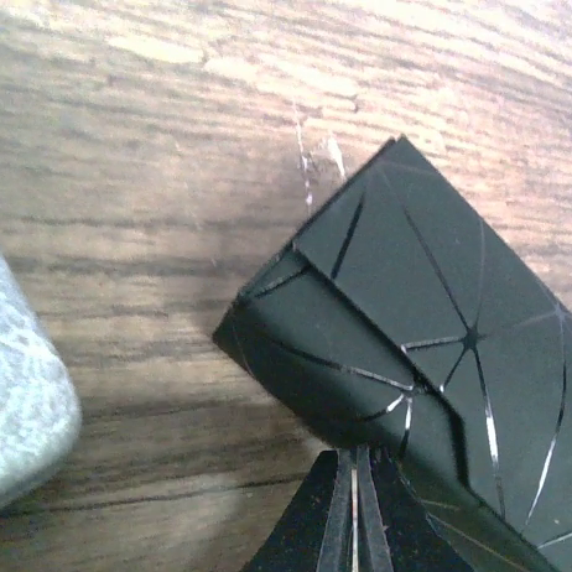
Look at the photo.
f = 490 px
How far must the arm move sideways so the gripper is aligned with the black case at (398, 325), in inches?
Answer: right: 0.3 in
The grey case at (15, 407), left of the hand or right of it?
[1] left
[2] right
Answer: 1
